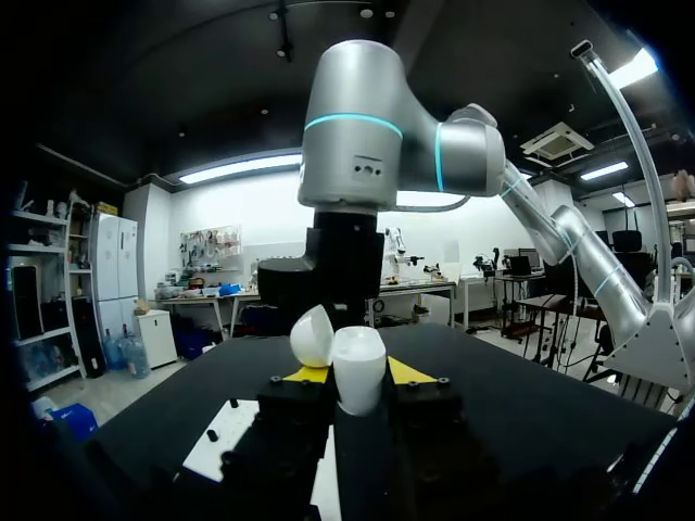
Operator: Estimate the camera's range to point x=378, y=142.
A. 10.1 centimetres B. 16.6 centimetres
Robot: B
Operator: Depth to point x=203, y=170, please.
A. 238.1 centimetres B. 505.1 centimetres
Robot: A
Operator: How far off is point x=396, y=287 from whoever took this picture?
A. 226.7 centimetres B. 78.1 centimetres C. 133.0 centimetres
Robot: A
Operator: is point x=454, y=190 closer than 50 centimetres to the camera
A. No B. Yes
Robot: B
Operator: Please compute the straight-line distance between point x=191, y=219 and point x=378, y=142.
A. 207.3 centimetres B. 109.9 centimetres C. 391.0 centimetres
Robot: C
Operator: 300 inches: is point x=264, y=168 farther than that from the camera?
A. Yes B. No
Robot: B
